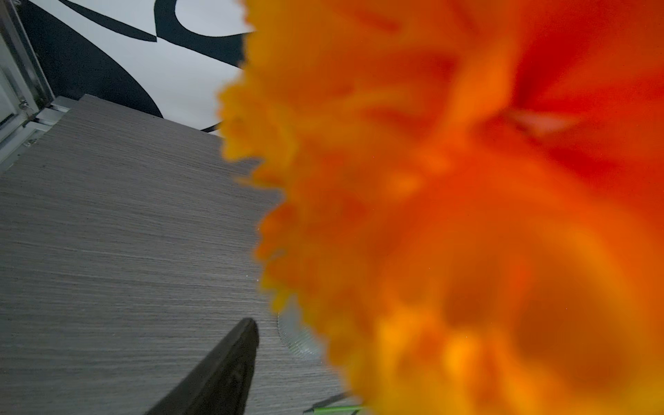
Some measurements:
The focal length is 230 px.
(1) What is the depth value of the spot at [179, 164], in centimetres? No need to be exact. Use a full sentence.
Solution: Seen from the camera, the spot at [179, 164] lies at a depth of 35 cm.
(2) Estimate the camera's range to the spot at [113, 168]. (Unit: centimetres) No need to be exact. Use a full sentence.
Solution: The spot at [113, 168] appears at a camera distance of 31 cm.
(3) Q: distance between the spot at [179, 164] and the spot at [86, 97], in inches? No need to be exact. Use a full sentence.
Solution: Measured point to point, the spot at [179, 164] and the spot at [86, 97] are 6 in apart.
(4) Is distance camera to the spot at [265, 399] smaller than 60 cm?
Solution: yep
